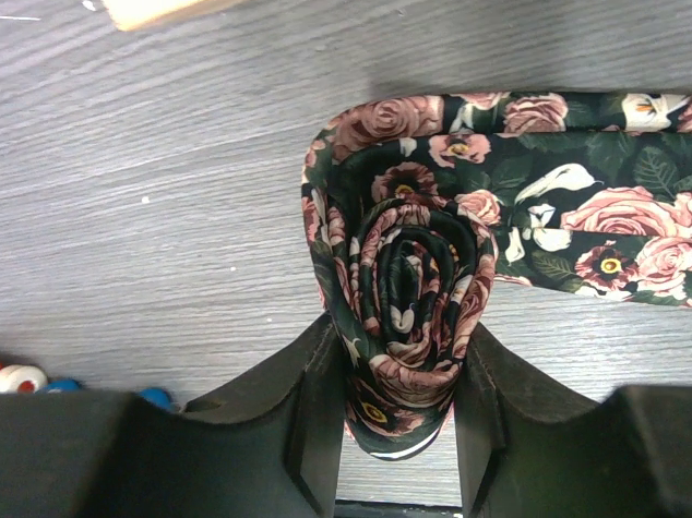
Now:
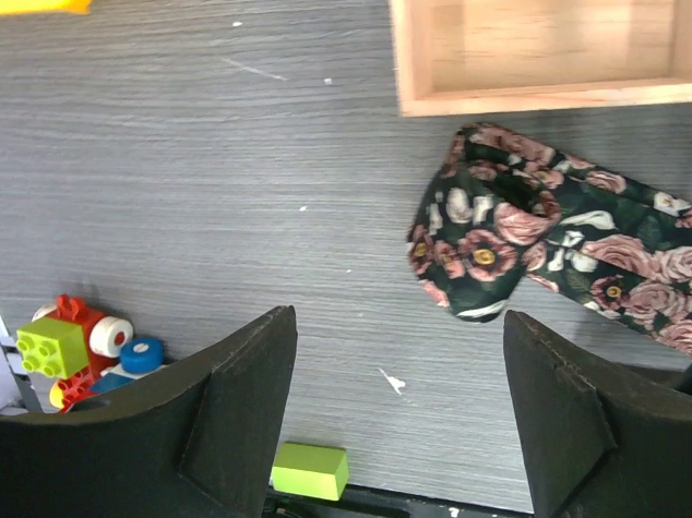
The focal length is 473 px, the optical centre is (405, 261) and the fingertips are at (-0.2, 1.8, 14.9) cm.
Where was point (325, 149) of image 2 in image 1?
[134, 112]
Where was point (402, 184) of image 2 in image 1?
[249, 139]
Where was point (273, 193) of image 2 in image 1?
[103, 188]
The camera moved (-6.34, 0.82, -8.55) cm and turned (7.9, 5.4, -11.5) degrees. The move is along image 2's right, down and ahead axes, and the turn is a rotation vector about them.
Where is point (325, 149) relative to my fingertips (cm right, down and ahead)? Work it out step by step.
Match in image 1: (134, 112)
Lens distortion: small
With the camera's turn undone = (134, 112) rotated by (-7.9, -5.4, 11.5) degrees = (115, 119)
Disparity in x = 115 - 325 = -210 px
Pixels from centre = 115 - 405 = -290 px
Depth = (focal length * move right - pixels from centre * move ahead) / disparity = (473 * (-6.34) - (-290) * (-8.55)) / (-210) = (-2998.82 - 2479.5) / (-210) = -5478.32 / (-210) = 26.1 cm
Right of the camera = (x - centre x) * depth / focal length = (325 - 405) * 26.1 / 473 = -4.4 cm
Down from the camera = (y - centre y) * depth / focal length = (149 - 261) * 26.1 / 473 = -6.2 cm
Offset = (right, down, depth) - fingertips = (-4.4, -6.2, 26.1) - (-0.2, 1.8, 14.9) = (-4.2, -8.0, 11.2) cm
If I closed now, would that point be between the fingertips? no
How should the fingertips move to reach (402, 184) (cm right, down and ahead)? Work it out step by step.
Match in image 1: (249, 139)
Lens distortion: small
With the camera's turn undone = (249, 139) rotated by (-7.9, -5.4, 11.5) degrees = (225, 170)
Disparity in x = 225 - 402 = -177 px
Pixels from centre = 225 - 405 = -180 px
Depth = (focal length * move right - pixels from centre * move ahead) / disparity = (473 * (-6.34) - (-180) * (-8.55)) / (-177) = (-2998.82 - 1539) / (-177) = -4537.82 / (-177) = 25.6 cm
Right of the camera = (x - centre x) * depth / focal length = (402 - 405) * 25.6 / 473 = -0.2 cm
Down from the camera = (y - centre y) * depth / focal length = (184 - 261) * 25.6 / 473 = -4.2 cm
Offset = (right, down, depth) - fingertips = (-0.2, -4.2, 25.6) - (-0.2, 1.8, 14.9) = (0.0, -6.0, 10.7) cm
If I closed now, would that point be between the fingertips? no
